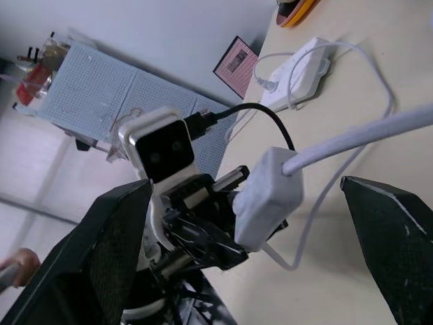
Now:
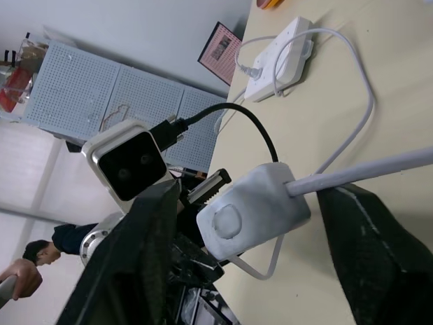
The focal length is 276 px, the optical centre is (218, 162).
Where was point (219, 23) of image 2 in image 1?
[237, 37]
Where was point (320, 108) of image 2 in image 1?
[332, 122]
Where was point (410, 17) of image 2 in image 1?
[424, 43]
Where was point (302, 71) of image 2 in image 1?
[317, 86]
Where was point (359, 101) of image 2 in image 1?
[371, 117]
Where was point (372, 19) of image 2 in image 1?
[387, 43]
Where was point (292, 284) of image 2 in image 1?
[294, 286]
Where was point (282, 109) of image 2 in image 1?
[295, 122]
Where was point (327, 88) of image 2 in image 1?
[340, 104]
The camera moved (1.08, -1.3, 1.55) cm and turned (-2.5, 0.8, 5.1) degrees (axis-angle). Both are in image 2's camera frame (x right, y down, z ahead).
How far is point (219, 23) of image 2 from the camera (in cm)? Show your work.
Match in image 1: (237, 37)
Lens distortion: small
Without the rotation = (237, 37) rotated by (2.5, -0.8, -5.1) degrees = (222, 21)
Parallax in x = 222 - 219 = 3 px, too small to triangulate
Depth by eye ≈ 103.5 cm
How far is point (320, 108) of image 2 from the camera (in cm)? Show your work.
Match in image 1: (332, 122)
Lens distortion: small
Without the rotation = (332, 122) rotated by (2.5, -0.8, -5.1) degrees = (324, 100)
Parallax in y = 100 - 108 = -8 px, too small to triangulate
Depth by eye ≈ 31.3 cm
